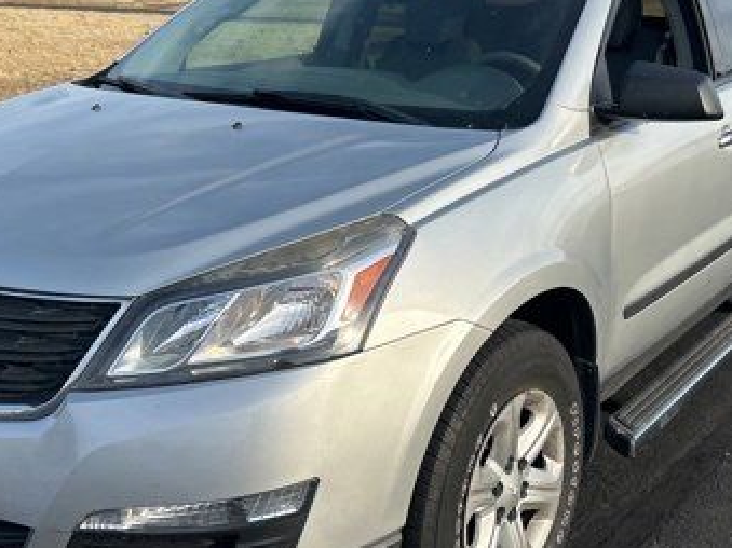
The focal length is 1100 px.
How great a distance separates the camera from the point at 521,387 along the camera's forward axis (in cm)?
274

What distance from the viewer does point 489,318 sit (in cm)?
253

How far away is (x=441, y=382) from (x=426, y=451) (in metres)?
0.16

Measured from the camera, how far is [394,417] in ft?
7.62

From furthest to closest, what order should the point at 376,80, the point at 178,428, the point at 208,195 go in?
the point at 376,80, the point at 208,195, the point at 178,428

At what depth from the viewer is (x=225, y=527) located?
2.22 meters

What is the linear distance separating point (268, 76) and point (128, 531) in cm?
183

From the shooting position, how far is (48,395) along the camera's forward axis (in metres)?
2.24

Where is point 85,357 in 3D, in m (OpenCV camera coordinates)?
(-0.56, 0.16, 2.23)

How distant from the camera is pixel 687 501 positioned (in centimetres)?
369

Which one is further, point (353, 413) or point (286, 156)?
point (286, 156)

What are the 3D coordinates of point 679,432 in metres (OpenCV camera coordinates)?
(1.20, 0.61, 4.22)

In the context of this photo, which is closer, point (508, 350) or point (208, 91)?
point (508, 350)

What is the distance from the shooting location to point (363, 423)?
89.6 inches

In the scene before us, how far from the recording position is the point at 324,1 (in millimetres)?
4111

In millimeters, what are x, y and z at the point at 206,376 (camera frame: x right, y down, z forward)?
(-315, 202, 2209)

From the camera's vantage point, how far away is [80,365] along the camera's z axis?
7.30 feet

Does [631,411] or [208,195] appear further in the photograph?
[631,411]

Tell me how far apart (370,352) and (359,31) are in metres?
1.77

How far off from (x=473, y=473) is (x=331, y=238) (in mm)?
687

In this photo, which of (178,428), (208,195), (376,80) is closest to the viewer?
(178,428)

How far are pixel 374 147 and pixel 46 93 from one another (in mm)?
1493

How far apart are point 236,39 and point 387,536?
2310 millimetres
